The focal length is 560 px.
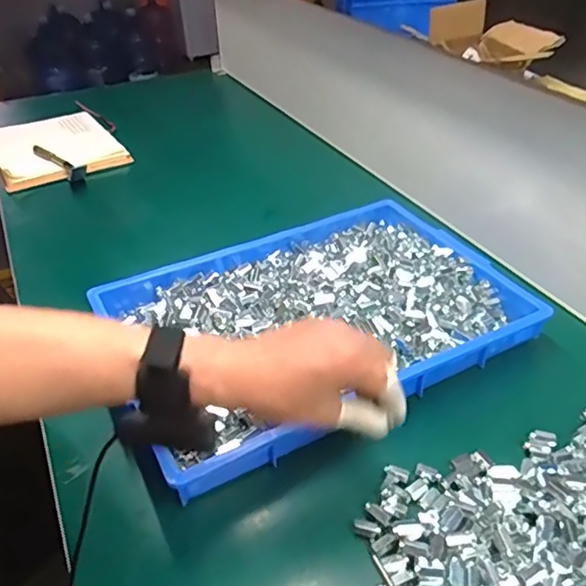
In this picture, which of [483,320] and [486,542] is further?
[483,320]

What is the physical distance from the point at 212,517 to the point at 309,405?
0.520ft

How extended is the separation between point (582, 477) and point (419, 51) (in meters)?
0.584

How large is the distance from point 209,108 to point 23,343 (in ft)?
2.865

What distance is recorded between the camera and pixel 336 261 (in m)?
0.654

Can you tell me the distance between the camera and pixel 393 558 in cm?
42.3

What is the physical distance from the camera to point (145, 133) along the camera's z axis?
108.8cm

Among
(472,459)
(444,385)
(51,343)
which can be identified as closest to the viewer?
(51,343)

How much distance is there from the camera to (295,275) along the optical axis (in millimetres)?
644

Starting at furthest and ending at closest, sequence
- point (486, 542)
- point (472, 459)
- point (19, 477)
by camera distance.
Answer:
1. point (19, 477)
2. point (472, 459)
3. point (486, 542)

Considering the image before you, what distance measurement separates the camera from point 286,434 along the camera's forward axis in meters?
0.483

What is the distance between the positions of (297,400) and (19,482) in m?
0.974

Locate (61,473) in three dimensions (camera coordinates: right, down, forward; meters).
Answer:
(-0.205, 0.160, 0.498)

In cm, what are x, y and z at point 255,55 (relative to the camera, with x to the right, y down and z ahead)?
(-7.7, -49.4, 117.5)

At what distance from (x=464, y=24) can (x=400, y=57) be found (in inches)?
22.42

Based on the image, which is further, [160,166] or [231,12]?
[231,12]

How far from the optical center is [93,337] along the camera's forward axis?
37.6cm

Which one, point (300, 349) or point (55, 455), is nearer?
point (300, 349)

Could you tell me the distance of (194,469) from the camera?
448 mm

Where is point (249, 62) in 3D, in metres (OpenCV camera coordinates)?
(-0.092, -0.489, 1.194)

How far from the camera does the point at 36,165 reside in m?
0.985

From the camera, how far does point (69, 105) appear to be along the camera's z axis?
1229 mm

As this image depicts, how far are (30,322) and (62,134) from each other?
32.62 inches
